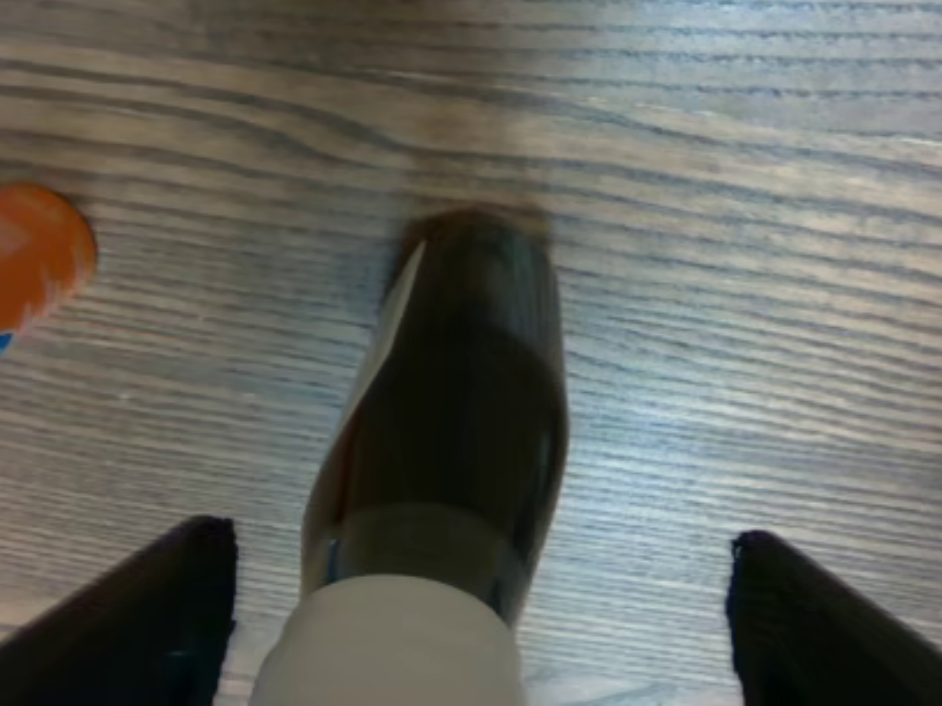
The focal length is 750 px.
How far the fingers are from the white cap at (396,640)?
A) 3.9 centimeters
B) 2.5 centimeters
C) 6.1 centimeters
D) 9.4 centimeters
B
